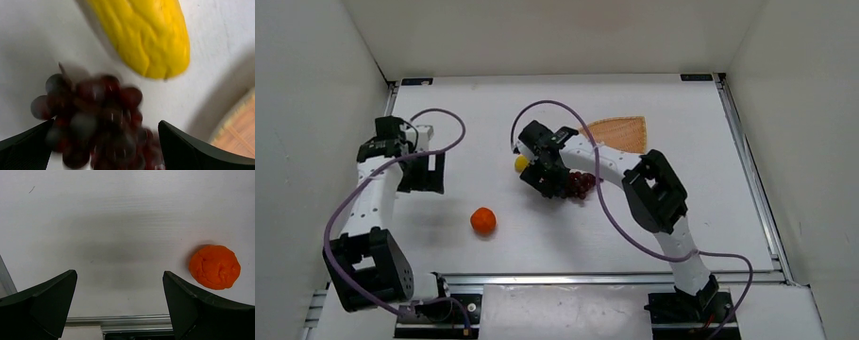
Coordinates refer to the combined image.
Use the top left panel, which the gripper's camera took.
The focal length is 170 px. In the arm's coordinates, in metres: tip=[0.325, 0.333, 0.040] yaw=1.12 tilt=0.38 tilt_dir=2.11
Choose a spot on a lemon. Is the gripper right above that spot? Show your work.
Lemon: pixel (145, 34)
Where the gripper would land: (107, 122)
Offset right in the picture ≈ 0.014 m
Offset up in the picture ≈ 0.079 m
Picture right, in the arm's axes = (cos(yaw), sin(yaw)) = (cos(1.12), sin(1.12)) = (0.436, 0.900)
Picture up, in the arm's axes = (-sin(yaw), cos(yaw)) = (-0.900, 0.436)
Move = offset right × picture right + offset up × picture up = 0.014 × (0.436, 0.900) + 0.079 × (-0.900, 0.436) = (-0.065, 0.047) m
New position = tip + move = (0.325, 0.333) + (-0.065, 0.047) = (0.260, 0.380) m
Distance to move = √((-0.065)² + 0.047²) = 0.080 m
Lined up (within 0.02 m)? 0.080 ≥ 0.02, so no
